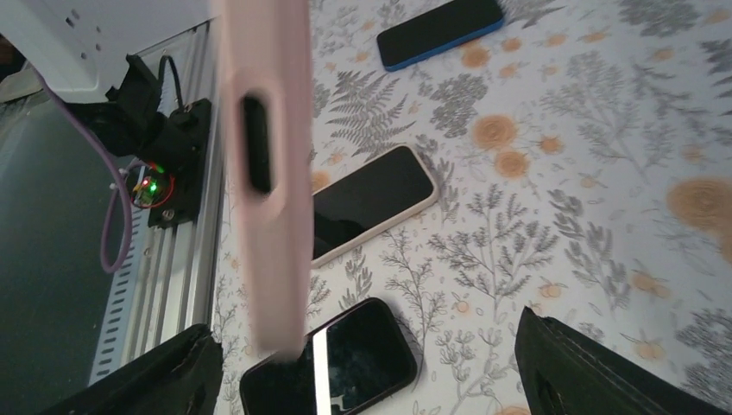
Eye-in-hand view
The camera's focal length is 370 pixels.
ok so the surface at [34, 249] and the surface at [393, 272], which one is further away from the camera in this shot Answer: the surface at [34, 249]
What's the camera depth reading for the surface at [615, 192]? Answer: 300 mm
Compared with the surface at [236, 32], is the surface at [42, 22] closer to the camera? (yes/no) Answer: no
Report the point-to-point distance between the surface at [288, 398] and the surface at [393, 272]. Answer: 137 mm
